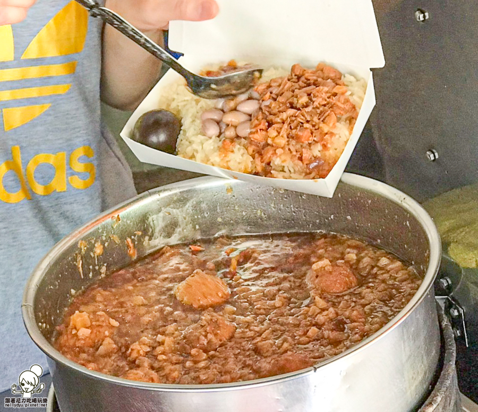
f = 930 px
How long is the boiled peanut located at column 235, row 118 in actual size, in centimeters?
It's about 2.2 cm long.
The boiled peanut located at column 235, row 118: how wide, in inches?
0.5 in or so.
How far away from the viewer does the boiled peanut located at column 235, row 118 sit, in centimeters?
The camera is 76.1 cm from the boiled peanut located at column 235, row 118.
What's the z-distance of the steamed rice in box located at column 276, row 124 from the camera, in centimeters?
About 73.9 cm.
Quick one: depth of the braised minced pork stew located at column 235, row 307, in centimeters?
The braised minced pork stew located at column 235, row 307 sits about 73.5 cm away.
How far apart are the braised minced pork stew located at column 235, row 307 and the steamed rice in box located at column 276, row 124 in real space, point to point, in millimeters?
Just about 149 mm.
